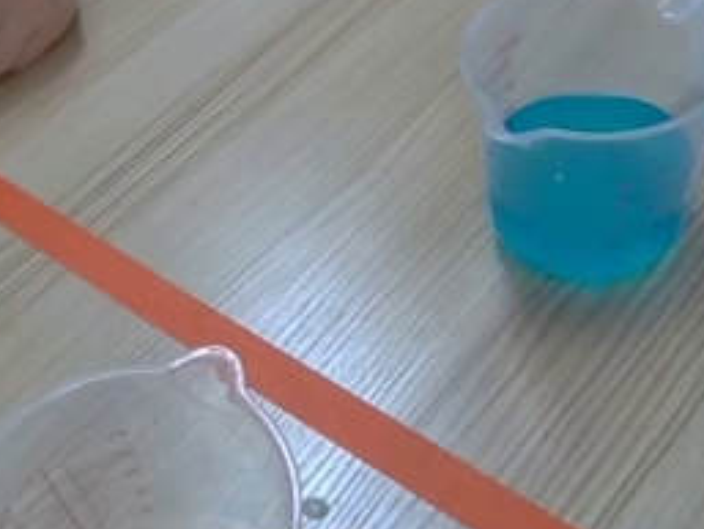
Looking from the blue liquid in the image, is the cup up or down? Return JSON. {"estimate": "up"}
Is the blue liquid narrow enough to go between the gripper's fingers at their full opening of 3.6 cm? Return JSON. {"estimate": false}
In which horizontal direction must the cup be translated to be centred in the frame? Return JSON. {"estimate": "left"}
